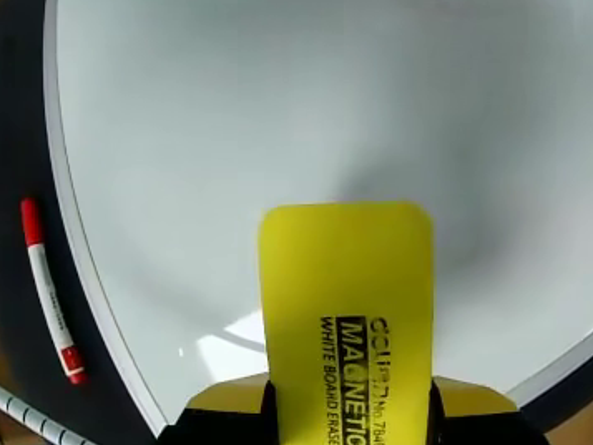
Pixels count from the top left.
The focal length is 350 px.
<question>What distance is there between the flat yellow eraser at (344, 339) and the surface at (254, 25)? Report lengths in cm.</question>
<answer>20.3 cm</answer>
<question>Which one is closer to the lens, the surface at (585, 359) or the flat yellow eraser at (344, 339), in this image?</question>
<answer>the flat yellow eraser at (344, 339)</answer>
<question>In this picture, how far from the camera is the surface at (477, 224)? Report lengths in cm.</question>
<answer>18.1 cm</answer>
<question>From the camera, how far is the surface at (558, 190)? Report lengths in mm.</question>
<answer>175 mm</answer>
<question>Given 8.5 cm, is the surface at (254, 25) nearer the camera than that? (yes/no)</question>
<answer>no</answer>
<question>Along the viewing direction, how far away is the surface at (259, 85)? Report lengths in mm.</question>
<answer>202 mm</answer>
